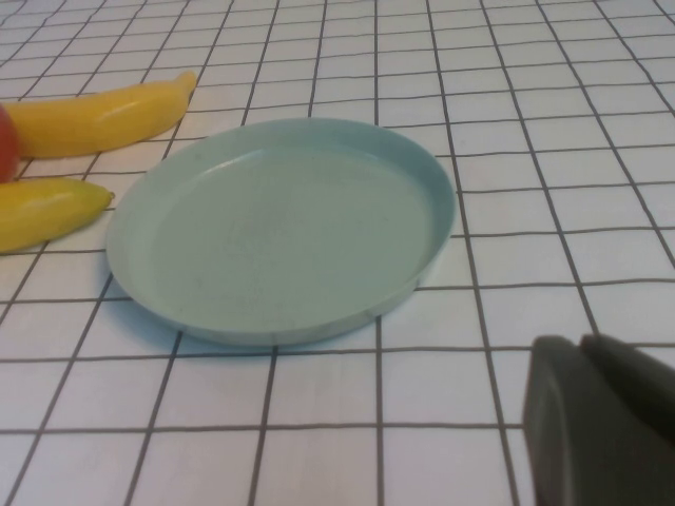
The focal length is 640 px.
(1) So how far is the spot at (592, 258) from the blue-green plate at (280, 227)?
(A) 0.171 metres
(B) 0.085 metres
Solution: (A)
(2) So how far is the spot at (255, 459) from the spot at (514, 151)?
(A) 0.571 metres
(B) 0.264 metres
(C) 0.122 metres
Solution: (B)
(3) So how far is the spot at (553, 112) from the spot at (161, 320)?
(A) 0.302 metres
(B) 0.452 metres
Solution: (A)
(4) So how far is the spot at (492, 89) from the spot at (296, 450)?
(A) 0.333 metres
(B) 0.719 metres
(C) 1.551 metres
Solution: (A)
